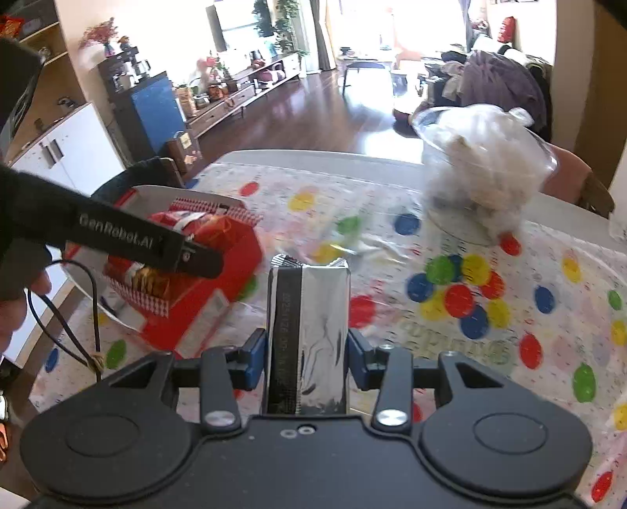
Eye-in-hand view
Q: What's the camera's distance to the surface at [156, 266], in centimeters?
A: 11.6 cm
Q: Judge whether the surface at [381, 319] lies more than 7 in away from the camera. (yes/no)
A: yes
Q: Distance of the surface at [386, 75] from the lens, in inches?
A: 120.5 in
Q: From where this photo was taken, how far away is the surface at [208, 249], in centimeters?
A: 16.6 cm
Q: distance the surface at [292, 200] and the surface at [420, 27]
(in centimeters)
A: 441.8 cm
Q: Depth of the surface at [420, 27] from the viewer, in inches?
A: 114.5 in
